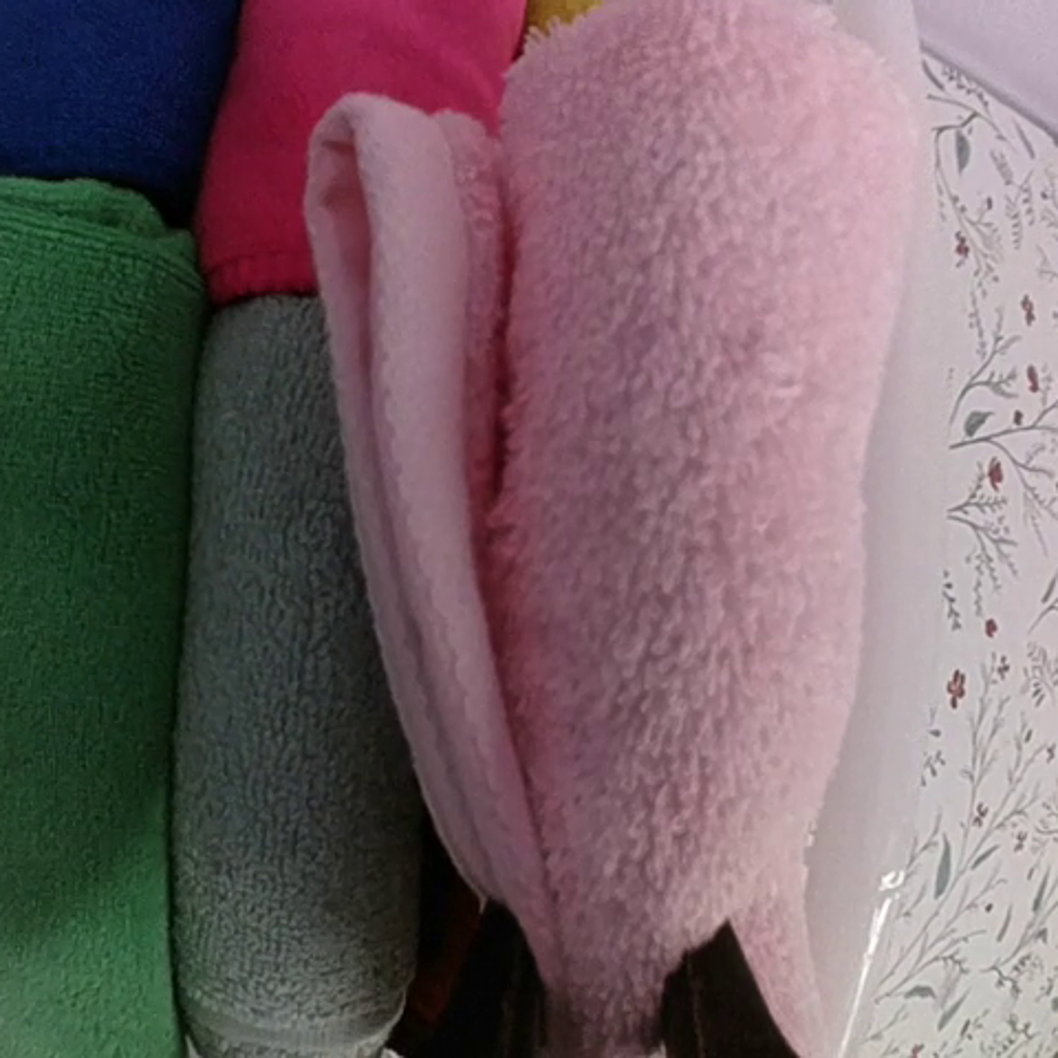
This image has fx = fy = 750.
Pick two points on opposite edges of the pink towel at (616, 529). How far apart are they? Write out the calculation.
Actual size ≈ 5.1 cm
Edge pixels: (360, 529), (860, 529)
Apparent size = 860 - 360 = 500 px
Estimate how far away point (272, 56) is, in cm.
10.4
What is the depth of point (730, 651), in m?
0.065
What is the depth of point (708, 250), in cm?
6.5
